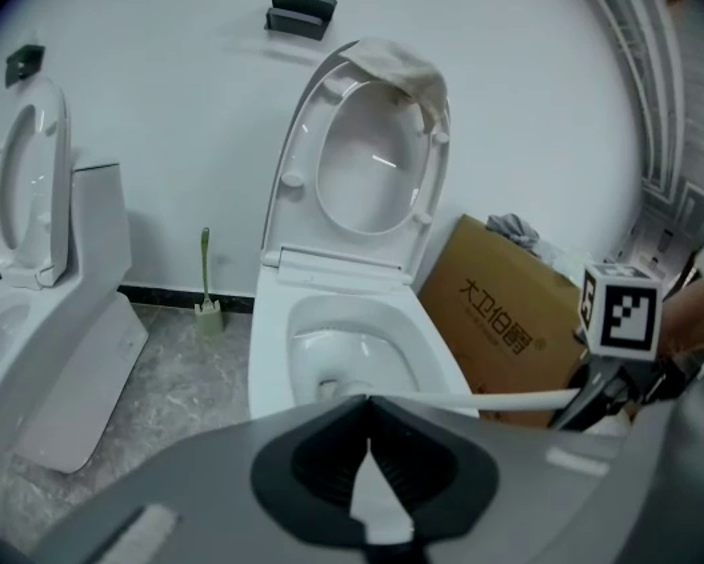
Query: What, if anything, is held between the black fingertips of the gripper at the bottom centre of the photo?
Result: Nothing appears to be held
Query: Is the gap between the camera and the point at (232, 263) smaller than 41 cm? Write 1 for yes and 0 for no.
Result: 0
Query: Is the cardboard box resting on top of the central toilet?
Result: No, the cardboard box is standing beside the central toilet.
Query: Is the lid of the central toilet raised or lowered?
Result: Raised
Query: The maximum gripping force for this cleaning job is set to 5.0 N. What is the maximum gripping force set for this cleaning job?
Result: The maximum gripping force is set to 5.0 N.
